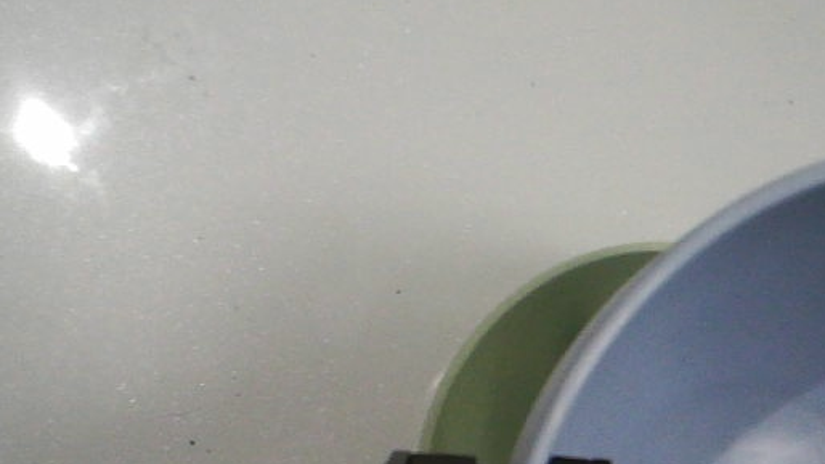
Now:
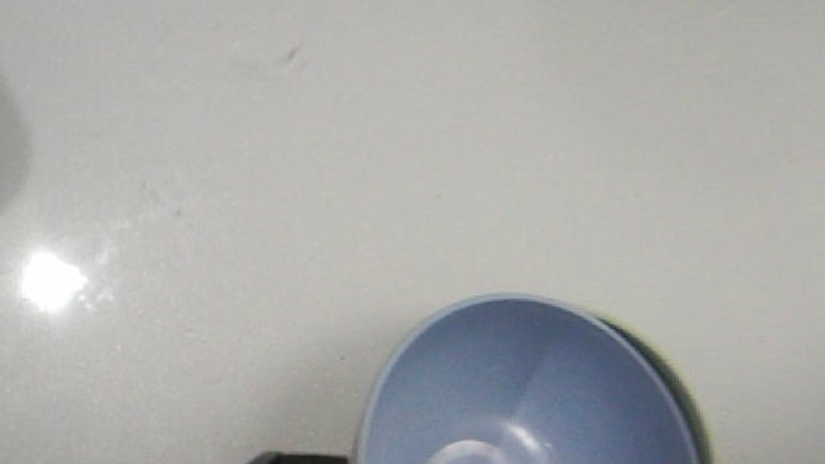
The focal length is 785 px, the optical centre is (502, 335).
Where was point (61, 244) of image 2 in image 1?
[35, 106]
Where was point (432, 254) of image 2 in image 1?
[518, 162]
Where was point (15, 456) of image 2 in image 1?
out of view
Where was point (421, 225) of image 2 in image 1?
[506, 123]
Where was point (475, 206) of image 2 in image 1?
[578, 103]
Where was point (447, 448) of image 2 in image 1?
hidden
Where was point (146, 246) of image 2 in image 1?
[147, 118]
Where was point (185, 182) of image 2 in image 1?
[201, 36]
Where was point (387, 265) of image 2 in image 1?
[460, 172]
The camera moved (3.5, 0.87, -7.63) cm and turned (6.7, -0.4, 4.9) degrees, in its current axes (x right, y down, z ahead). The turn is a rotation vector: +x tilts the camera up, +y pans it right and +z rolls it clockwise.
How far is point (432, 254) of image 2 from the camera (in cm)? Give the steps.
Same point in image 1: (518, 162)
Lens distortion: small
With the camera's turn undone = (518, 162) rotated by (-6.7, 0.4, -4.9) degrees = (512, 255)
Disparity in x = 512 - 432 = 80 px
Pixels from centre = 512 - 502 = 10 px
Depth = (focal length × move right - pixels from centre × move ahead) / disparity = (785 × 3.5 - 10 × (-7.63)) / 80 = (2747.5 - (-76.3)) / 80 = 2823.8 / 80 = 35.3 cm
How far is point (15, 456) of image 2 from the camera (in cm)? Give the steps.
Same point in image 1: out of view, so can't triangulate
Depth ≈ 31.1 cm
